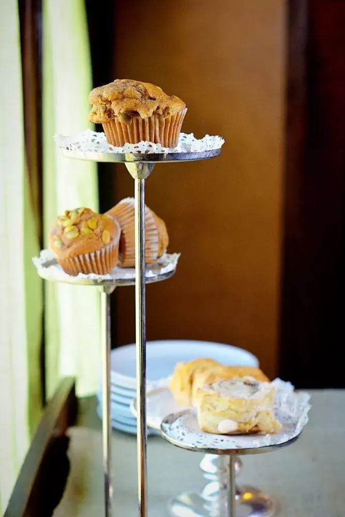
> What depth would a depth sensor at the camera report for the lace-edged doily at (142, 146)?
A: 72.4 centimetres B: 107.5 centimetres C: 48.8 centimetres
B: 107.5 centimetres
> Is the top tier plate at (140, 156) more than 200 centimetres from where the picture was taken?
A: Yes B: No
B: No
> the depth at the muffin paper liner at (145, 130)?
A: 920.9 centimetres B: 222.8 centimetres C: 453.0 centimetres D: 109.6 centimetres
D: 109.6 centimetres
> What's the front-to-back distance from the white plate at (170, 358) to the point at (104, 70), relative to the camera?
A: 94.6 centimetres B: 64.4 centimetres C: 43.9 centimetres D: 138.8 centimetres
C: 43.9 centimetres
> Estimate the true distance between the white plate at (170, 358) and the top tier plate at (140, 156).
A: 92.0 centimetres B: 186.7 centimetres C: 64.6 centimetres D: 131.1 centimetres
C: 64.6 centimetres
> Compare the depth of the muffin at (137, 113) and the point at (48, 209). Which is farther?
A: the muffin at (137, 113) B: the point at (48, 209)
B: the point at (48, 209)
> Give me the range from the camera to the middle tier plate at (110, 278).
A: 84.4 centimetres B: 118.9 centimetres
B: 118.9 centimetres
